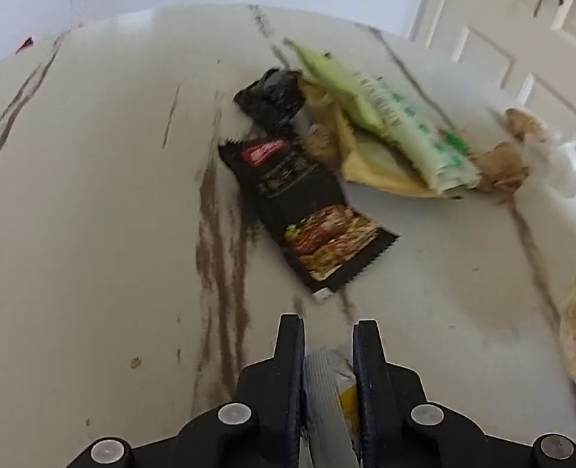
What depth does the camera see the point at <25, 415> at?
around 6.0 in
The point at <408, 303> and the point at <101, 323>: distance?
around 6.1 in
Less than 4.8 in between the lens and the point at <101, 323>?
no
